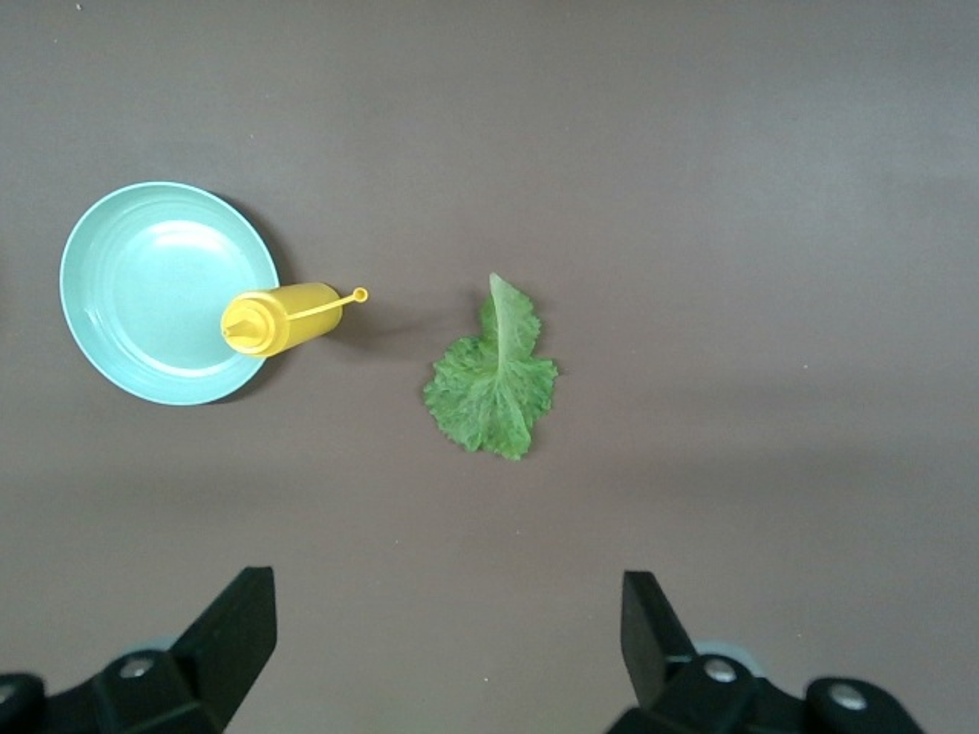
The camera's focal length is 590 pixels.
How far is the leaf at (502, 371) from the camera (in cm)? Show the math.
Real size ≈ 14.0 cm
Opposite edges: (458, 442), (537, 318)
Size in the image = √((537 − 458)² + (442 − 318)²) = 147 px
Distance from the camera = focal length × real size ÷ size in the image = 590 × 14.0 ÷ 147 = 56.2 cm
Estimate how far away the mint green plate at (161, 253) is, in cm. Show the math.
Real size ≈ 19.8 cm
Opposite edges: (145, 398), (187, 185)
Size in the image = √((187 − 145)² + (398 − 185)²) = 217 px
Distance from the camera = focal length × real size ÷ size in the image = 590 × 19.8 ÷ 217 = 53.8 cm
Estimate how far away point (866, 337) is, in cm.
54.5
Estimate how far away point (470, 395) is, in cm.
55.3
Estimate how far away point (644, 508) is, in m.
0.583
